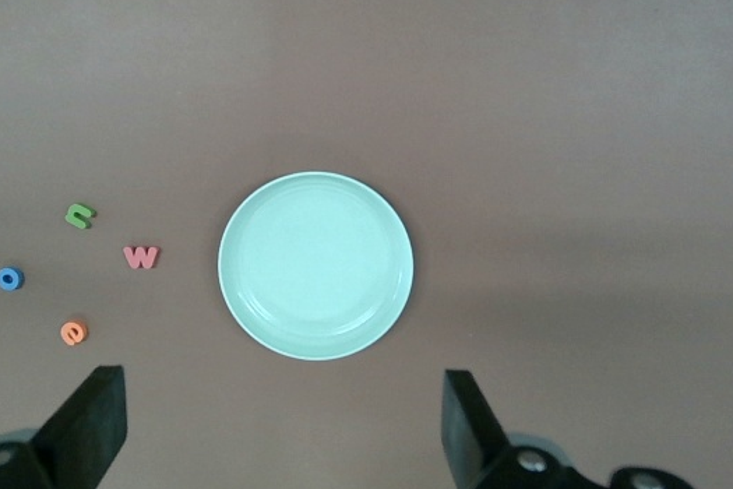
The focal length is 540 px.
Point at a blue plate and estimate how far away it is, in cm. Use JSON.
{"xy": [316, 263], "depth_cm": 56.6}
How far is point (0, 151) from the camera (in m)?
0.57
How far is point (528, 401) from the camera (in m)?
0.58
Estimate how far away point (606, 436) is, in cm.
57.9
